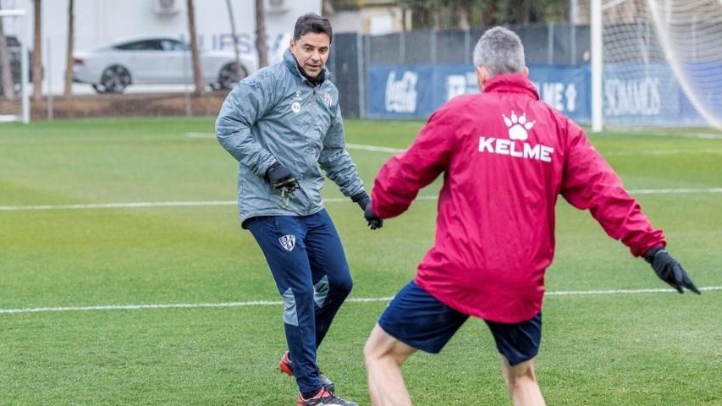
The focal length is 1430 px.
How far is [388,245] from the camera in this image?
13554 mm

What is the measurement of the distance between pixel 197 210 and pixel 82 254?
390cm

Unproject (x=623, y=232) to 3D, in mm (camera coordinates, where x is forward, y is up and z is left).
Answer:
(5285, -108, -970)

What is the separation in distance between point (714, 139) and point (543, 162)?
2303cm

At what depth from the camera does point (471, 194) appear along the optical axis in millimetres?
5293

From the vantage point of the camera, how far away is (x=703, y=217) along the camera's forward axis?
50.1 ft

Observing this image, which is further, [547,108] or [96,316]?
[96,316]

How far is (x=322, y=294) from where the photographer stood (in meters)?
7.39

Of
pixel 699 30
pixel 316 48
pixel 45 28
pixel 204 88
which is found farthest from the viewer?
pixel 45 28

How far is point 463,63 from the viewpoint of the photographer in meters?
37.1

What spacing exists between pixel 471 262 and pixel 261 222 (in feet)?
6.49

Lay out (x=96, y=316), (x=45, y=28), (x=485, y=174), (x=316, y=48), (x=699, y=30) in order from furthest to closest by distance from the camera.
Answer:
(x=45, y=28), (x=699, y=30), (x=96, y=316), (x=316, y=48), (x=485, y=174)

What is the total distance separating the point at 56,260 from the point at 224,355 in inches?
185

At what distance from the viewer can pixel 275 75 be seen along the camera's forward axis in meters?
7.04

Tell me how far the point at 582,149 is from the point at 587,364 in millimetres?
2875

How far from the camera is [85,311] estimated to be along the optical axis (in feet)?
32.4

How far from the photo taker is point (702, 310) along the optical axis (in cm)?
972

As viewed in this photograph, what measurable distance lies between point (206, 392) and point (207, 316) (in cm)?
228

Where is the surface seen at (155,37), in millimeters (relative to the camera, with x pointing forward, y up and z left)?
(50163, 5803, 7213)

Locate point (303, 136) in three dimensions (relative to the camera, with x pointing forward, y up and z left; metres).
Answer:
(7.13, 0.33, 0.29)

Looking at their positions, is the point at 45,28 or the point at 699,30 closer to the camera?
the point at 699,30

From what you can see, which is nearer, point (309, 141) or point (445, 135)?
point (445, 135)

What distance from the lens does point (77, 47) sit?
58.4 meters
